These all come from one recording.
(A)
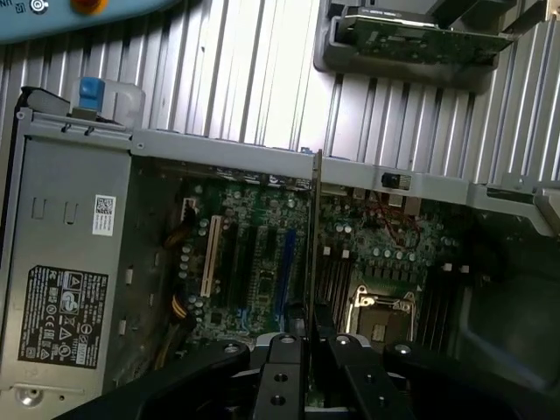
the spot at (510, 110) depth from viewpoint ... 15.8 inches.
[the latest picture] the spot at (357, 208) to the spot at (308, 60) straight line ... 6.9 inches.
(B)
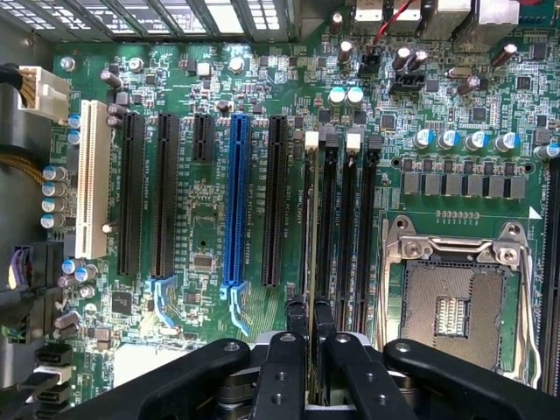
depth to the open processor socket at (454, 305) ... 7.0 inches.
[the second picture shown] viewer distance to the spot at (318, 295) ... 7.2 inches.
